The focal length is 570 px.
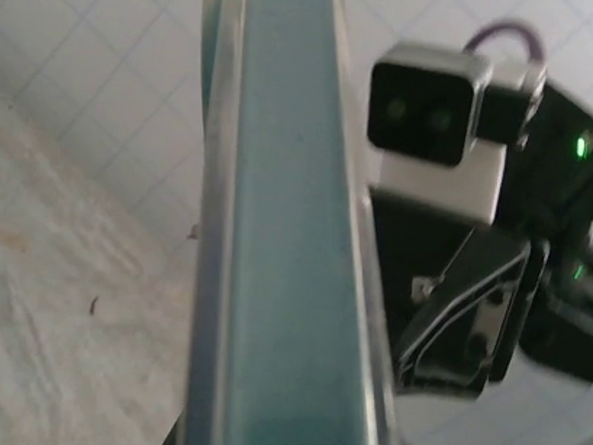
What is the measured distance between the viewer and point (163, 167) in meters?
0.74

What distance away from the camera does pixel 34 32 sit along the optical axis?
0.69m

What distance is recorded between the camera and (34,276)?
508mm

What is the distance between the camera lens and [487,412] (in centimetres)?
81.8

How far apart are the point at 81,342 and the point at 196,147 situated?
30.7 cm

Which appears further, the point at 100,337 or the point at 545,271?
the point at 100,337

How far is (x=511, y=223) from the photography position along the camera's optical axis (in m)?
0.30

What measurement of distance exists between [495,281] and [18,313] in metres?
0.41

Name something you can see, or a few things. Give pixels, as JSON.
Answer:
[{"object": "cased phone", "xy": [295, 239]}]

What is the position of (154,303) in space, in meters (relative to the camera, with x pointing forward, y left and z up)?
(0.615, 0.155, -0.088)

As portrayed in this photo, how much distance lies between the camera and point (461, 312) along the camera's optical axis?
0.20 m

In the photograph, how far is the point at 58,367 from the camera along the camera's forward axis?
18.36 inches

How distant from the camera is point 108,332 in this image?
535 mm

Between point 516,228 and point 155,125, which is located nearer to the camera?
point 516,228

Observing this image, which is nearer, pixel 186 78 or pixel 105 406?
pixel 105 406

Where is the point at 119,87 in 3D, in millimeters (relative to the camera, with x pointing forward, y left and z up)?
(703, 226, 172)

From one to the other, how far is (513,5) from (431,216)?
490mm

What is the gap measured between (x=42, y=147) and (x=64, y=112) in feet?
0.33
